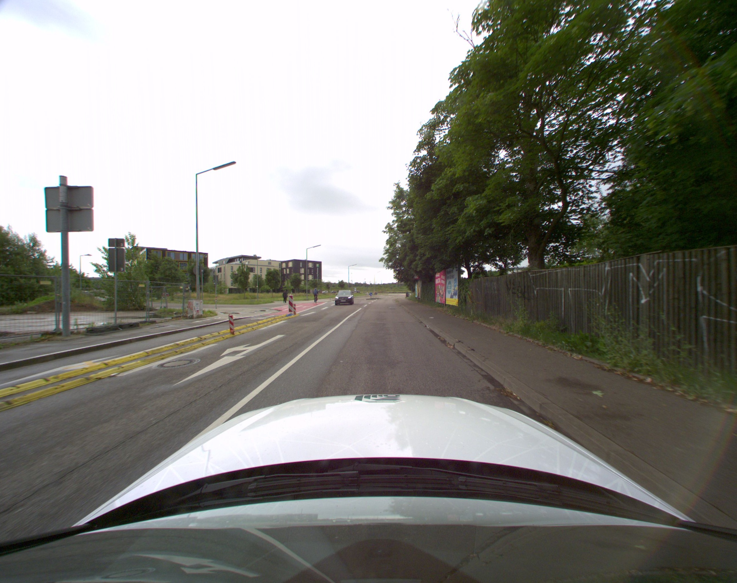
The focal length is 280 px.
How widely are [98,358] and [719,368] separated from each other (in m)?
11.8

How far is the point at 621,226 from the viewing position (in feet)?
18.7

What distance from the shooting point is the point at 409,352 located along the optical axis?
6.62 m

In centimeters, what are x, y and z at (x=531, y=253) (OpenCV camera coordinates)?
(591, -135, 1033)

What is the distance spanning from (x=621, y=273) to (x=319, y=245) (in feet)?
137

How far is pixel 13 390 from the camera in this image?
4.41m

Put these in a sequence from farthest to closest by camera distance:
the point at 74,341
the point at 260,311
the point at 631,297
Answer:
the point at 260,311 → the point at 74,341 → the point at 631,297

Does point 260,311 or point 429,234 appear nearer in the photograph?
point 429,234

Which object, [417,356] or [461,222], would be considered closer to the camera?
[417,356]

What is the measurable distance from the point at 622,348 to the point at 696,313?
105 centimetres

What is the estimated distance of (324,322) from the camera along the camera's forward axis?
42.1 ft

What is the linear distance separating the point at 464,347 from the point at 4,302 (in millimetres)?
45362

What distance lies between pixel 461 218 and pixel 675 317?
5723mm

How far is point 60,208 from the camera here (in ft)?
29.8

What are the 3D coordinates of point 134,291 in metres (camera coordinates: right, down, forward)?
(-19.68, 0.15, 22.72)

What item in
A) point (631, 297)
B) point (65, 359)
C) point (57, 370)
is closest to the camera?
point (631, 297)

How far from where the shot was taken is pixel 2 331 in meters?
10.1

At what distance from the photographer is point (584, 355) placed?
542 centimetres

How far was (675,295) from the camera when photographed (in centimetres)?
448

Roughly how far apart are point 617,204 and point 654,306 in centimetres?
193

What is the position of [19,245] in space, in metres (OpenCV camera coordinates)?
(-37.81, -4.64, 29.44)

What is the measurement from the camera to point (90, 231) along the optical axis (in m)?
9.05

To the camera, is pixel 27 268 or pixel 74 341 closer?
pixel 74 341
